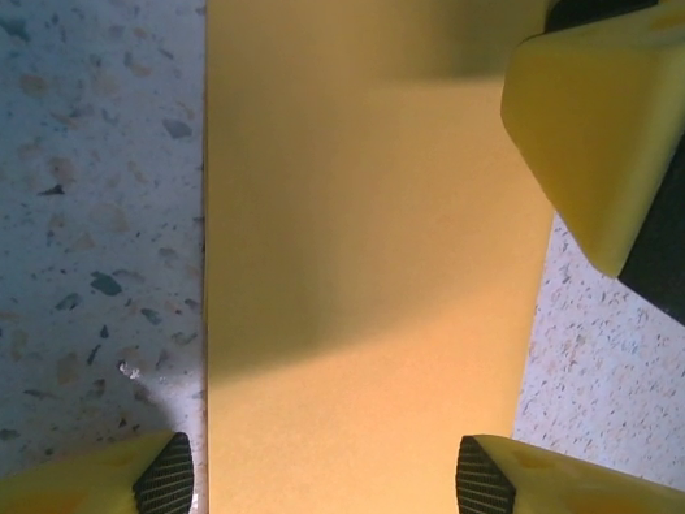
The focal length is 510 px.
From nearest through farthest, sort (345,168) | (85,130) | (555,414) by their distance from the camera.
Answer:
1. (85,130)
2. (345,168)
3. (555,414)

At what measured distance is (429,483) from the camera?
14.6cm

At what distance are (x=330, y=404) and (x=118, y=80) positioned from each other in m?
0.078

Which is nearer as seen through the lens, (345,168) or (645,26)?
(645,26)

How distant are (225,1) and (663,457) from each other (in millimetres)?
295

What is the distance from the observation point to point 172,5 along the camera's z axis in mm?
71

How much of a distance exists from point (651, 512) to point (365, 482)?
3.06 inches

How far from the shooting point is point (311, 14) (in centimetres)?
8.4

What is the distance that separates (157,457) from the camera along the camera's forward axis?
0.075 meters

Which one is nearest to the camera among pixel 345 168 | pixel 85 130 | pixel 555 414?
pixel 85 130

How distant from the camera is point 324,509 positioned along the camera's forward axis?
0.404ft

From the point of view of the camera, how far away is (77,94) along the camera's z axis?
0.068 metres

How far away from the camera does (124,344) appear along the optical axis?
0.082 meters

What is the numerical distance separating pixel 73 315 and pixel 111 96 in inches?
1.31

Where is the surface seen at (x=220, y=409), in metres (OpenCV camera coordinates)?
(-0.024, 0.030, 0.096)

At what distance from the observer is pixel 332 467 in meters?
0.120

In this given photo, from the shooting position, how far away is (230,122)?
81 mm

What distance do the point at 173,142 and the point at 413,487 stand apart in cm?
11.5

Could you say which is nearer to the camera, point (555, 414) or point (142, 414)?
point (142, 414)

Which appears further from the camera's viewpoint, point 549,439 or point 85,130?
point 549,439

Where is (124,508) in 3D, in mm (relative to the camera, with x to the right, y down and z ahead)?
(-28, 32, 62)

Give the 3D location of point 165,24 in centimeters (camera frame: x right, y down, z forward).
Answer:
(-2.5, -3.3, 7.1)
